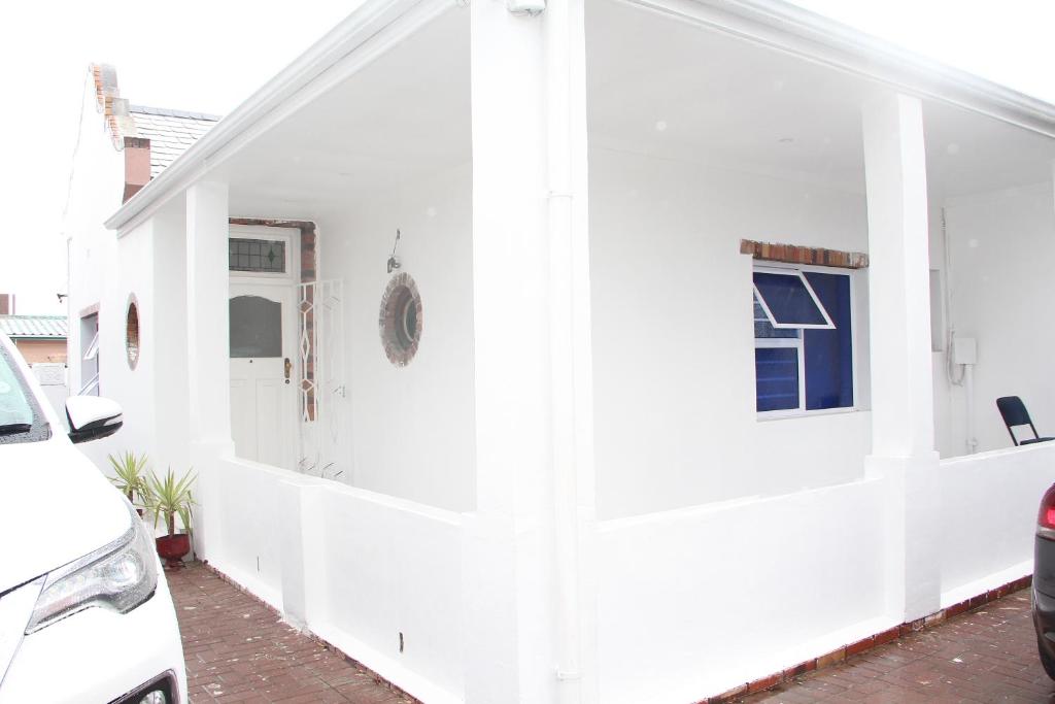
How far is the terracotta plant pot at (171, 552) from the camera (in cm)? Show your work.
Edges: (156, 548), (190, 548)
True size ≈ 26.3 cm
Size in the image = 190 − 156 = 34 px
Focal length ≈ 840 px
Depth = focal length × true size ÷ size in the image = 840 × 26.3 ÷ 34 = 649.8 cm
